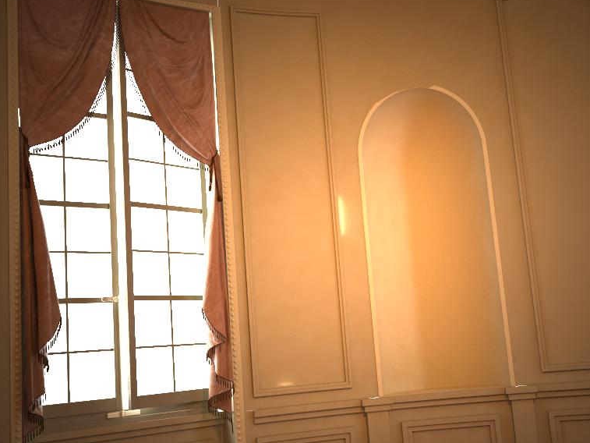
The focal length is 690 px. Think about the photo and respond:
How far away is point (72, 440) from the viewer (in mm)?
4244

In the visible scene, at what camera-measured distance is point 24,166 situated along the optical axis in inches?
164

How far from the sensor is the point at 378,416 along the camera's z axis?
15.5ft

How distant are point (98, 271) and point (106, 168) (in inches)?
27.7

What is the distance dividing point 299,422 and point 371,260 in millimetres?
1273

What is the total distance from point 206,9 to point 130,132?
42.9 inches

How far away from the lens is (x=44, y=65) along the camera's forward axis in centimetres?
439

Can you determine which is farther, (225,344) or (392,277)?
(392,277)

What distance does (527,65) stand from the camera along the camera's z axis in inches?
200

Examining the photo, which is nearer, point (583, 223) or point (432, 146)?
point (583, 223)

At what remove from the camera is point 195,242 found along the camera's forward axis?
4.94 meters

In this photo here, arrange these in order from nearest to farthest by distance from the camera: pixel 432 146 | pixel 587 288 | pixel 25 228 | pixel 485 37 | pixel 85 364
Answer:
pixel 25 228 < pixel 85 364 < pixel 587 288 < pixel 485 37 < pixel 432 146

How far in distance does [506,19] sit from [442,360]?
2645 millimetres

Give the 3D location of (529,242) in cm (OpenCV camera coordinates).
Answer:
(168, 15, 484)

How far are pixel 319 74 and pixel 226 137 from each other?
888 millimetres

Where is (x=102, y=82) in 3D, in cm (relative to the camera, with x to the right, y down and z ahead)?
(-125, -91, 464)

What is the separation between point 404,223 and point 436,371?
119 cm

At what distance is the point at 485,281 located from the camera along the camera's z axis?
5.10m

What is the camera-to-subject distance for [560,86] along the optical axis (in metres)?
4.96

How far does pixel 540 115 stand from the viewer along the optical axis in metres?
4.98

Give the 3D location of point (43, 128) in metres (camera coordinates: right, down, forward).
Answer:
(-1.51, -0.56, 4.31)

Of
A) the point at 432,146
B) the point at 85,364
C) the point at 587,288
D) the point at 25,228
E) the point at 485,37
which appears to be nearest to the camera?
the point at 25,228
